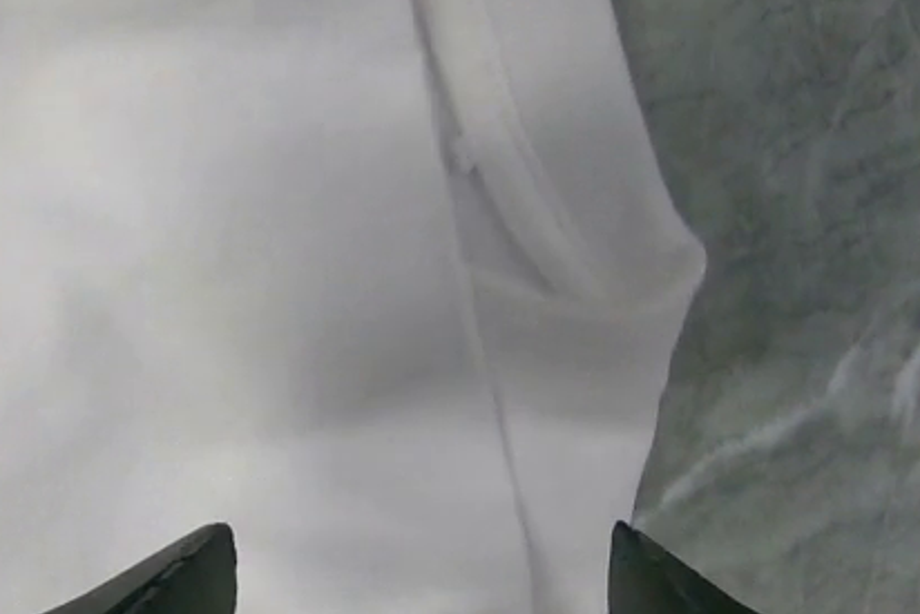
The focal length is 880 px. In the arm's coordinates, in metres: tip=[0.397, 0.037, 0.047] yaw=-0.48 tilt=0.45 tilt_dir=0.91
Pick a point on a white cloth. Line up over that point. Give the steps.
White cloth: pixel (141, 226)
Going straight down, the gripper lands at: (410, 457)
Gap right in the picture ≈ -0.047 m
Gap up in the picture ≈ 0.049 m
Picture right, in the arm's axes = (cos(yaw), sin(yaw)) = (cos(-0.48), sin(-0.48)) = (0.887, -0.462)
Picture up, in the arm's axes = (-sin(yaw), cos(yaw)) = (0.462, 0.887)
Move = gap right · picture right + gap up · picture up = -0.047 · (0.887, -0.462) + 0.049 · (0.462, 0.887) = (-0.019, 0.065) m
Target = tip + move = (0.397, 0.037) + (-0.019, 0.065) = (0.378, 0.102) m
Distance to move = √((-0.019)² + 0.065²) = 0.068 m
Lined up already (within 0.02 m)? 0.068 ≥ 0.02, so no
